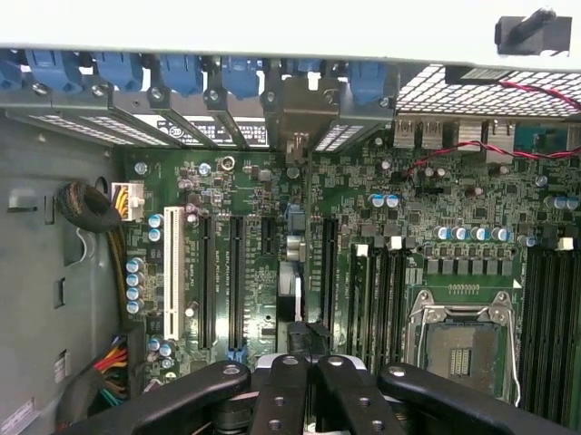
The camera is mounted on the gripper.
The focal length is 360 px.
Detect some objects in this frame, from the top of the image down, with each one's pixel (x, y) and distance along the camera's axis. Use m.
- blue plastic clip: [58, 71]; 0.112 m
- blue plastic clip: [124, 71]; 0.114 m
- blue plastic clip: [182, 73]; 0.113 m
- blue plastic clip: [240, 77]; 0.115 m
- blue plastic clip: [367, 80]; 0.115 m
- white power connector: [134, 200]; 0.218 m
- blue capacitor: [392, 201]; 0.238 m
- black cable bundle: [83, 206]; 0.175 m
- blue capacitor: [154, 221]; 0.231 m
- black RAM slot: [268, 225]; 0.237 m
- black PCI slot: [330, 227]; 0.239 m
- black PCI slot: [237, 228]; 0.237 m
- black PCI slot: [207, 241]; 0.234 m
- white PCI slot: [173, 243]; 0.227 m
- green motherboard: [450, 266]; 0.242 m
- black PCI slot: [553, 284]; 0.247 m
- blue capacitor: [133, 293]; 0.233 m
- black PCI slot: [376, 314]; 0.245 m
- blue capacitor: [154, 343]; 0.236 m

